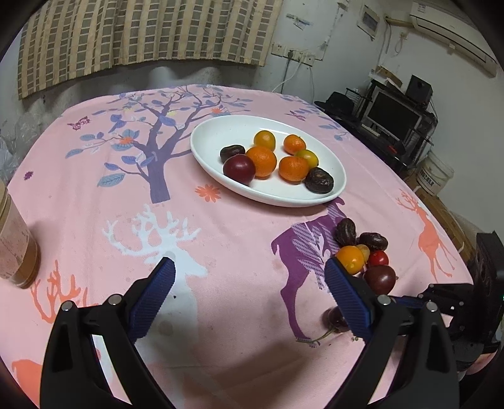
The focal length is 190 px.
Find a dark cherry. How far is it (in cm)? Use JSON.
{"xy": [238, 168], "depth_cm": 22.4}
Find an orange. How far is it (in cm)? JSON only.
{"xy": [263, 158], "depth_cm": 25.1}
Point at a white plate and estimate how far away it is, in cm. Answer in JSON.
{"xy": [214, 134], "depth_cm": 31.9}
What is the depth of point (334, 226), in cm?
24.4
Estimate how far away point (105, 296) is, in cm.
12.2
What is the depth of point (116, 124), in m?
0.310
